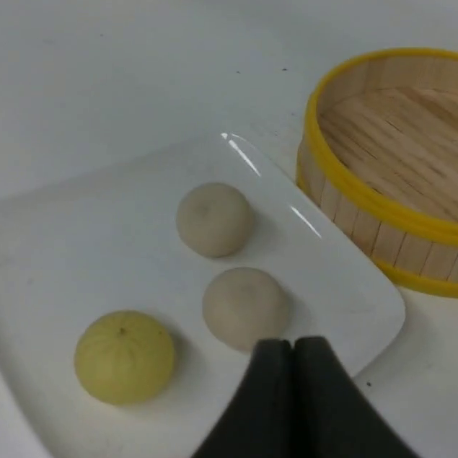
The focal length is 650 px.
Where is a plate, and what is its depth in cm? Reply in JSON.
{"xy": [75, 254], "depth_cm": 45.8}
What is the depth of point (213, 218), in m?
0.44
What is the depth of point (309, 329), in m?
0.43
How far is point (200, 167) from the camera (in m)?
0.54
